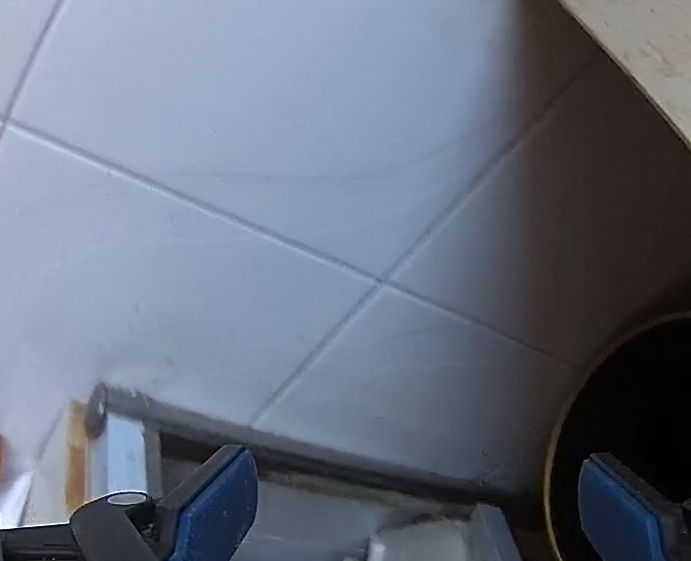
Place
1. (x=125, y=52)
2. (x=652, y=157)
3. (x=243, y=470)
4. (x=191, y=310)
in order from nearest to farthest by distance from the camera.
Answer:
(x=243, y=470) → (x=125, y=52) → (x=652, y=157) → (x=191, y=310)

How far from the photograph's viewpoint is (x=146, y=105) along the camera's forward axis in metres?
0.340

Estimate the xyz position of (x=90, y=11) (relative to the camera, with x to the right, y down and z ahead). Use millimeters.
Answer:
(-118, -122, 299)

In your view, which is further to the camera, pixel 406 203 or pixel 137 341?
pixel 137 341

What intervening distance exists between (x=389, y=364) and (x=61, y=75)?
297mm

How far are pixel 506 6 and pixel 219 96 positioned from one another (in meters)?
0.146

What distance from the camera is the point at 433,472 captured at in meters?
0.618

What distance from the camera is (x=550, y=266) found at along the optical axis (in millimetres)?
458

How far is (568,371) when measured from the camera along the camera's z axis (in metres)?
0.544

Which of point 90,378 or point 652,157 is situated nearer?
point 652,157

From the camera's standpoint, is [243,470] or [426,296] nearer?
[243,470]

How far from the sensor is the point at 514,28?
1.094ft

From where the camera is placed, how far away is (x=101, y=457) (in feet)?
1.423

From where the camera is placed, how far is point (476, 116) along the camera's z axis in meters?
0.369

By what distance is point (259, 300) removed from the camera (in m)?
0.445

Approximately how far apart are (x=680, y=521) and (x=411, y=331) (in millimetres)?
393

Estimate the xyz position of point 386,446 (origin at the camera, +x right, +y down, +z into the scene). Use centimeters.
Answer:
(3.3, 13.6, 58.1)

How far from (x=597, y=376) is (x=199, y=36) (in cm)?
37.8

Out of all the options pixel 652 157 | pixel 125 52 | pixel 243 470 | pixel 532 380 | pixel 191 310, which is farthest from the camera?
pixel 532 380

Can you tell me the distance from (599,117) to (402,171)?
114 mm

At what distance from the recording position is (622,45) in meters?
0.243

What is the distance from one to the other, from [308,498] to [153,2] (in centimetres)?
46.5

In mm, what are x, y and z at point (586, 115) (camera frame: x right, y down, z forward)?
(131, -91, 374)
